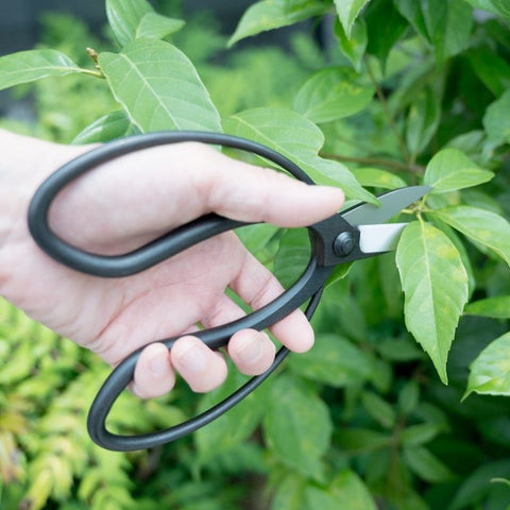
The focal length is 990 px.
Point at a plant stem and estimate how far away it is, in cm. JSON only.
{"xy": [389, 115], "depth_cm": 60.3}
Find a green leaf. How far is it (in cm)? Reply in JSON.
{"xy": [430, 289], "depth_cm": 44.3}
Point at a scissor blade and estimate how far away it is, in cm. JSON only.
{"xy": [385, 206], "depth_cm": 47.9}
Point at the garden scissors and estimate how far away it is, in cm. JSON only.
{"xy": [308, 288], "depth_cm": 46.9}
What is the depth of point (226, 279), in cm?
50.2
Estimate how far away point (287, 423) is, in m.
0.684
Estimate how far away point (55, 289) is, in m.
0.458
